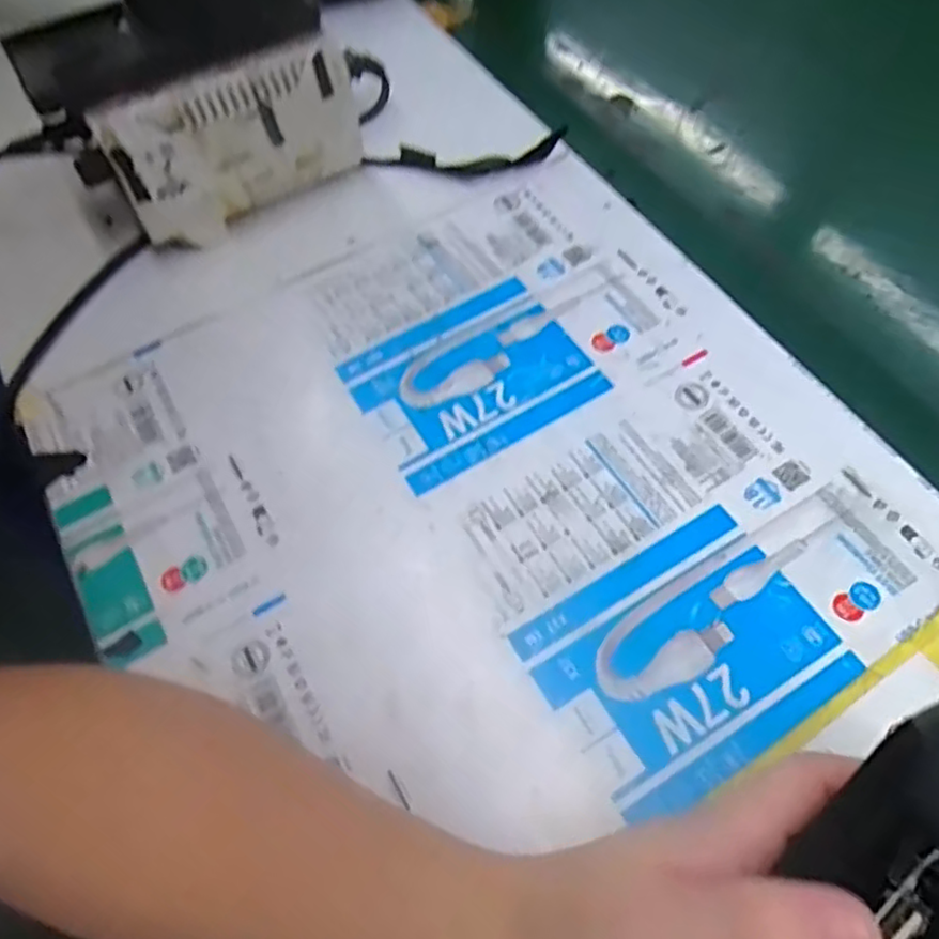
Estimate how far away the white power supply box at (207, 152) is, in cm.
42.9
